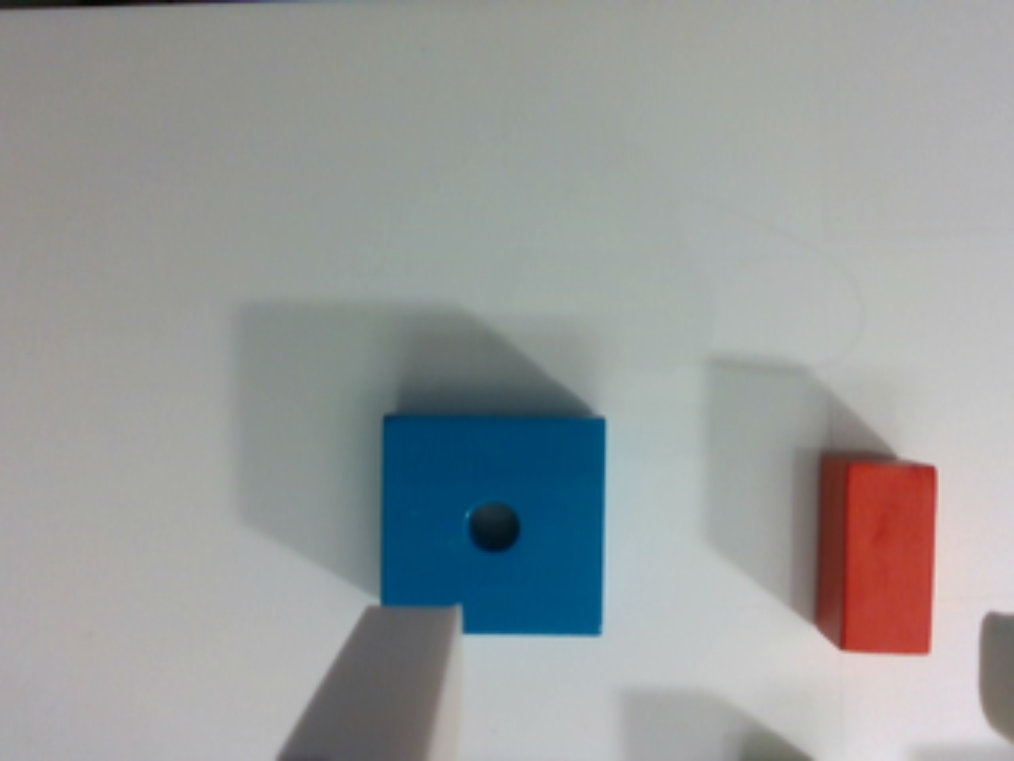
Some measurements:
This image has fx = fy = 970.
Query: Which way, left or right, should the red block at 879,502 be pushed, as seen from the camera, to bring it to the middle of the picture?
A: left
B: right
Result: A
Query: If the red block at 879,502 swapped spots with whatever lies at the centre of the frame, would the centre item head right or left?
A: left
B: right
Result: B
